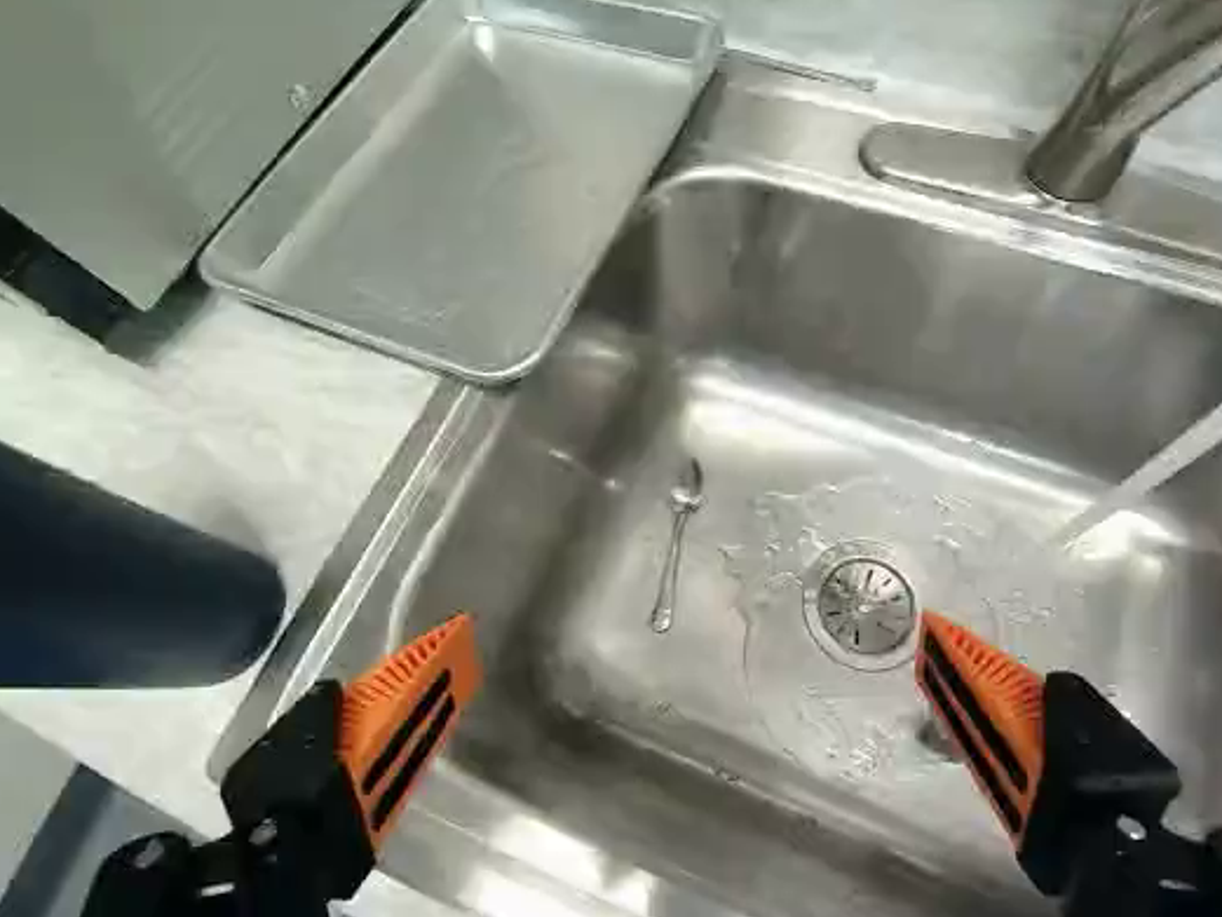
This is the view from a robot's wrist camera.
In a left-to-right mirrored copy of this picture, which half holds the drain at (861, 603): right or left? left
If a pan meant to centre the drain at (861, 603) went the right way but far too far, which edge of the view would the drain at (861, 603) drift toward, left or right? left
